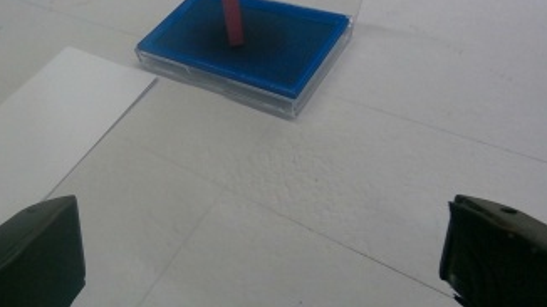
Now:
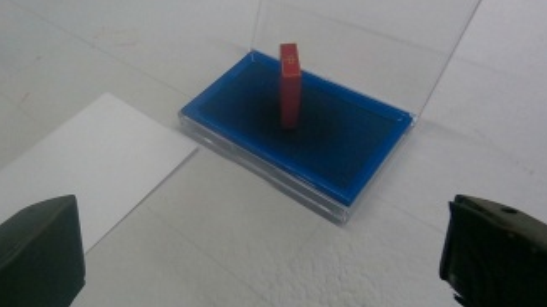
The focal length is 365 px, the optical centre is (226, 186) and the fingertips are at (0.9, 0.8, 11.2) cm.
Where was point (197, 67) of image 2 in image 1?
[150, 12]
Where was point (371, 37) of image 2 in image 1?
out of view
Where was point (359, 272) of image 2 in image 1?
[311, 154]
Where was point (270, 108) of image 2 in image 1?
[219, 31]
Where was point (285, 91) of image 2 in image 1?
[228, 13]
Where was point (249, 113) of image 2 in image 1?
[200, 39]
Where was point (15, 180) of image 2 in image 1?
out of view
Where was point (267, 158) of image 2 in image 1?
[219, 72]
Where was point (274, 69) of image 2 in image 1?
out of view
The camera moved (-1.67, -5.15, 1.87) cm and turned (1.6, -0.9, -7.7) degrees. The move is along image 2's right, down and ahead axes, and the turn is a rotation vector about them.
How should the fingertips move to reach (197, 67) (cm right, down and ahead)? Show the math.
In image 1: (150, 12)
Lens distortion: small
With the camera's turn undone = (150, 12) rotated by (-1.6, 0.9, 7.7) degrees = (180, 17)
Disparity in y = 17 - 67 = -50 px
Pixels from centre = 17 - 186 = -169 px
Depth = (focal length · move down - pixels from centre · move ahead) / disparity = (365 · (-5.15) - (-169) · 1.87) / (-50) = (-1879.75 - (-316.03)) / (-50) = -1563.72 / (-50) = 31.3 cm
Right of the camera = (x - centre x) · depth / focal length = (197 - 226) · 31.3 / 365 = -2.5 cm
Down from the camera = (y - centre y) · depth / focal length = (67 - 186) · 31.3 / 365 = -10.2 cm
Offset = (right, down, depth) - fingertips = (-2.5, -10.2, 31.3) - (0.9, 0.8, 11.2) = (-3.4, -11.0, 20.1) cm
Between the fingers? no
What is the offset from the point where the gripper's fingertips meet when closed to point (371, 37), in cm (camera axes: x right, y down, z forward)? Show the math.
In image 1: out of view, so can't triangulate
Depth by eye ≈ 28.5 cm
Right of the camera = (x - centre x) · depth / focal length = (371 - 226) · 28.5 / 365 = 11.3 cm
Down from the camera = (y - centre y) · depth / focal length = (37 - 186) · 28.5 / 365 = -11.6 cm
Offset = (right, down, depth) - fingertips = (11.3, -11.6, 28.5) - (0.9, 0.8, 11.2) = (10.4, -12.4, 17.3) cm
Between the fingers? no
